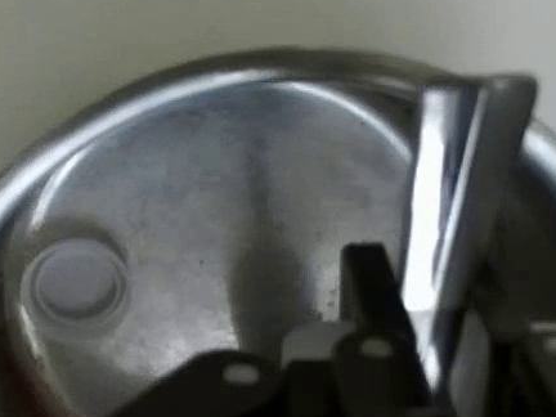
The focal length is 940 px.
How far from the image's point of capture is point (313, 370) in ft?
0.43

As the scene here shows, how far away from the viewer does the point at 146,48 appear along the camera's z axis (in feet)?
0.80

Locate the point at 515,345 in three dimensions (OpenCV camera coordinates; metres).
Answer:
(0.033, 0.019, 0.132)

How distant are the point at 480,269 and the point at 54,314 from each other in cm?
11.1

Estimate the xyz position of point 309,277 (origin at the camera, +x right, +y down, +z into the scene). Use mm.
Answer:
(7, 16, 217)

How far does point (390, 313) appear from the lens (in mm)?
141

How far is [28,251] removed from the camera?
21.9 centimetres

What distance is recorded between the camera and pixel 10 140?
0.806 ft

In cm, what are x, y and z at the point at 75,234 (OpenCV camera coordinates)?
(-4.7, 0.6, 21.8)

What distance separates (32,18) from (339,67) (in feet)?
0.34

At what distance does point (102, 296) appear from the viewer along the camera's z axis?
0.732ft

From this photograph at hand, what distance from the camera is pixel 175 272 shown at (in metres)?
0.22

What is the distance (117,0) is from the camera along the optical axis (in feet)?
0.79

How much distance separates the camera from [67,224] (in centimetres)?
21.7

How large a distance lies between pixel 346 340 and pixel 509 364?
2.3 cm
